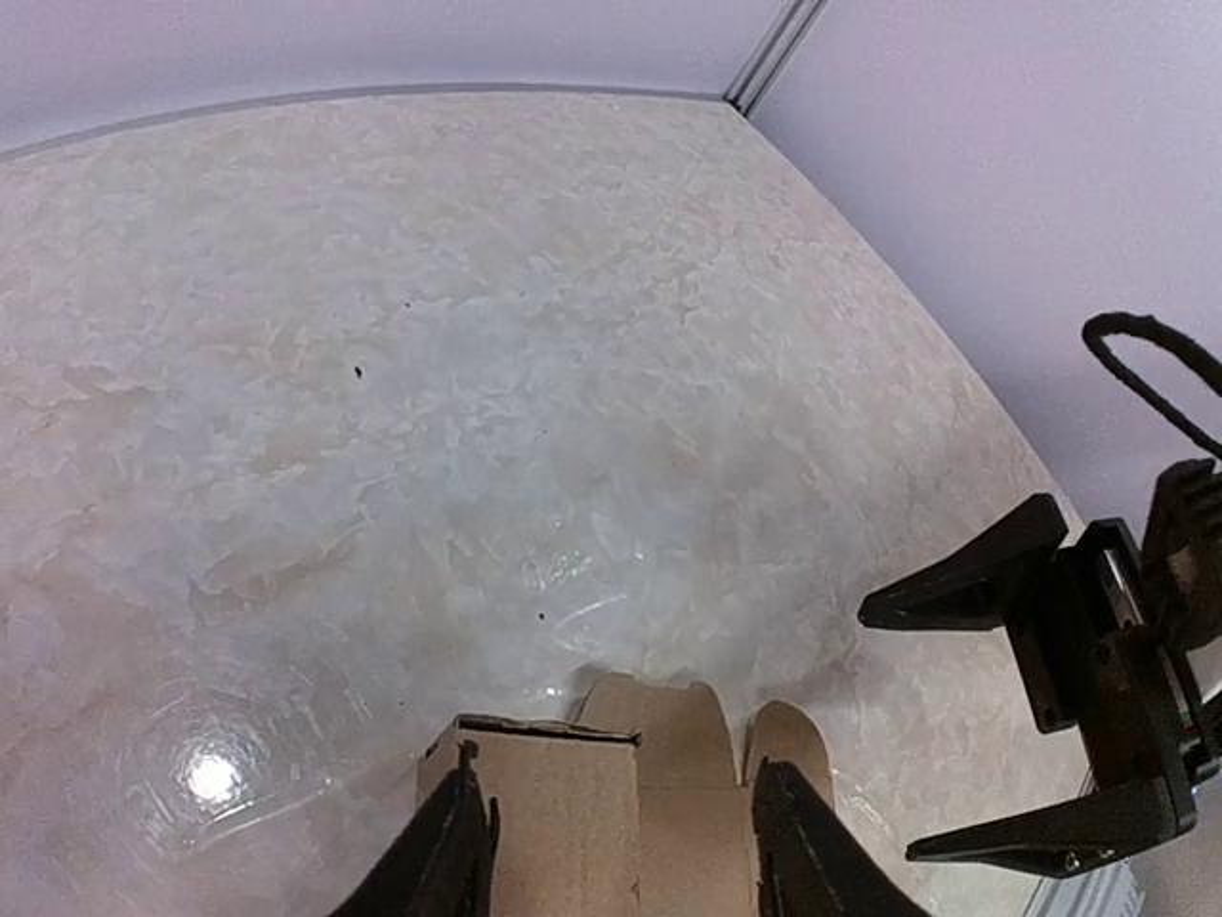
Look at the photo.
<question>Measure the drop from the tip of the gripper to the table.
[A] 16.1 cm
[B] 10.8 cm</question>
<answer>[A]</answer>
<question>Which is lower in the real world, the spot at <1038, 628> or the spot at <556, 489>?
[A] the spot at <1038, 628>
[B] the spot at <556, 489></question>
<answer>[B]</answer>
